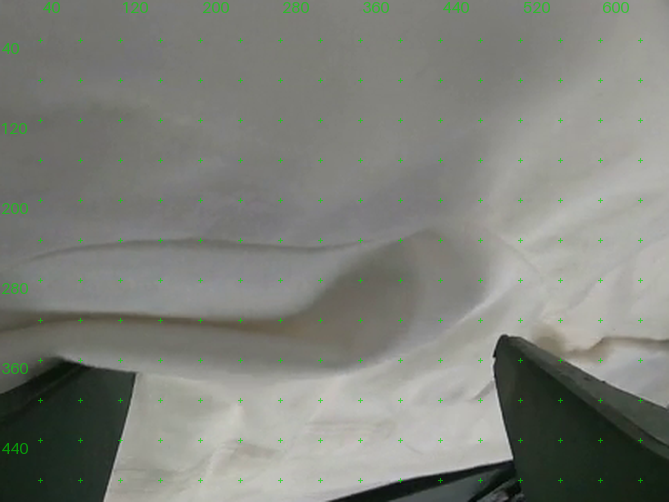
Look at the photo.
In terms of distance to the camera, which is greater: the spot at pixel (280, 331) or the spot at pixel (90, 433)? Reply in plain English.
The spot at pixel (280, 331) sits farther back.
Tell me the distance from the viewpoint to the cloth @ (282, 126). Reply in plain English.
About 10.9 cm from the camera.
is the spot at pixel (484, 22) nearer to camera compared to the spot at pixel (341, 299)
Yes.
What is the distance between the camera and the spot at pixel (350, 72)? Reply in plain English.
Looks like 10.8 cm.
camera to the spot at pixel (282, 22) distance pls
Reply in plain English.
Estimated at 9.6 cm.
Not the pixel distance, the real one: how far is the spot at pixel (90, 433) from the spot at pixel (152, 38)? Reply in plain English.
7.7 cm
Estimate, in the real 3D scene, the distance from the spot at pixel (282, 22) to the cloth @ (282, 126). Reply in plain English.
1.8 cm
